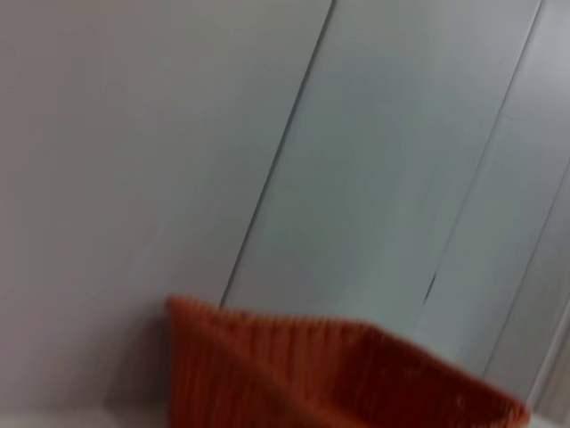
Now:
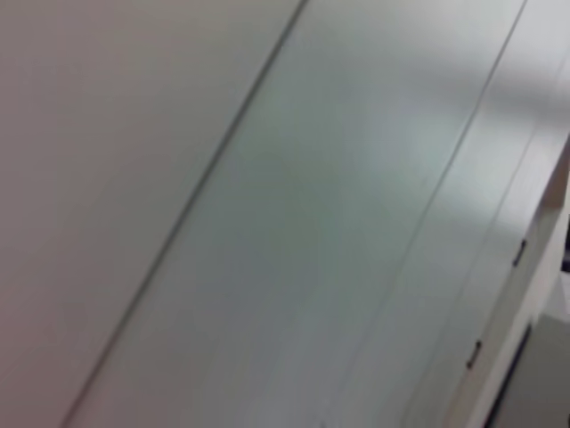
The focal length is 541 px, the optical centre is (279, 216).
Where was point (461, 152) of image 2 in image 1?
[538, 22]
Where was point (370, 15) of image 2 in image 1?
out of view
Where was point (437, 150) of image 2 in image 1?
[510, 23]
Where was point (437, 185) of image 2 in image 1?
[515, 55]
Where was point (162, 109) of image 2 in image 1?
[275, 21]
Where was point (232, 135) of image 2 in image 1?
[324, 33]
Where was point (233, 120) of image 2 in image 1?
[323, 22]
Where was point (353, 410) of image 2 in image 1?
[456, 256]
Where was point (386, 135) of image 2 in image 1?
[454, 15]
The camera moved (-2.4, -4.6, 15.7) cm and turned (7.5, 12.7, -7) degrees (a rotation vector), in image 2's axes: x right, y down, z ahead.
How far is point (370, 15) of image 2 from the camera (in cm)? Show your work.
In image 1: out of view, so can't triangulate
Depth ≈ 39.7 cm
